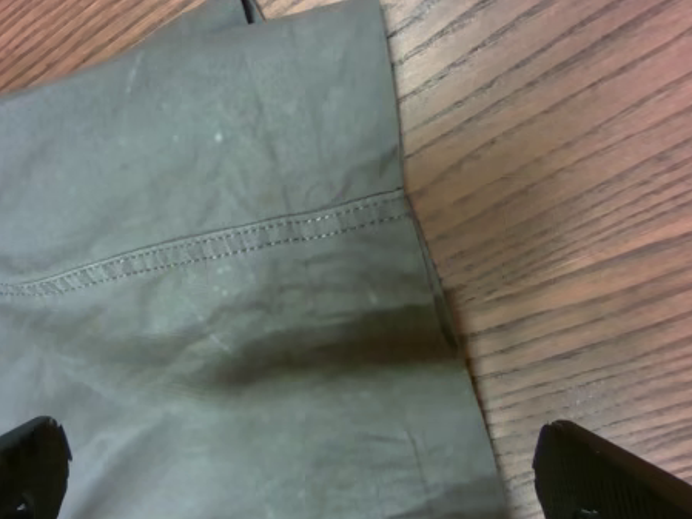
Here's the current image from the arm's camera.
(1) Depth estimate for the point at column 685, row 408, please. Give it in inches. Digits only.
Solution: 7
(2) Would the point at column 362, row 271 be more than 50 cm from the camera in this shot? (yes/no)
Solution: No
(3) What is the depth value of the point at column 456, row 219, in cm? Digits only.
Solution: 18
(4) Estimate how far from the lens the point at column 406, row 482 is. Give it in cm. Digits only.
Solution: 21
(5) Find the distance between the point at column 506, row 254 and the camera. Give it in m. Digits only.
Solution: 0.18
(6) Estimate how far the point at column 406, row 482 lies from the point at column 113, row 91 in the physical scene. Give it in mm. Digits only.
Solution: 199
